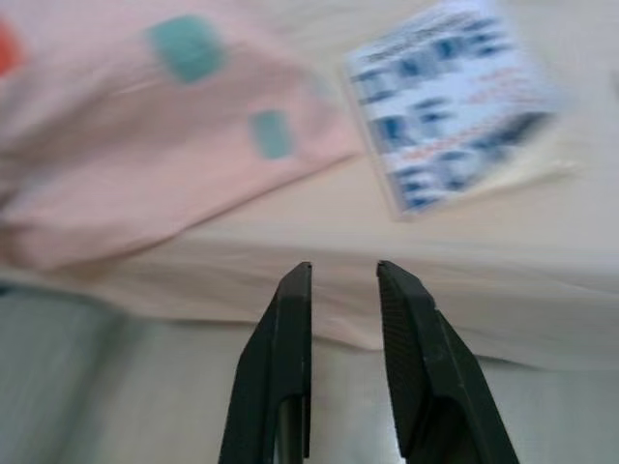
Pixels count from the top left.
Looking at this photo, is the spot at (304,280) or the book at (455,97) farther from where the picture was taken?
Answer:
The book at (455,97)
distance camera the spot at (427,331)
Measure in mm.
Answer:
78 mm
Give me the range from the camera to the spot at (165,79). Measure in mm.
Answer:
335 mm
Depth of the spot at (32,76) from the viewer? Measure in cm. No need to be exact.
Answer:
31 cm
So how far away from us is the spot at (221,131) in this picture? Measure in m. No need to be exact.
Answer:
0.38 m
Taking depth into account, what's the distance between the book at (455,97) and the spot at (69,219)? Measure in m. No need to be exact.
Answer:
0.39 m
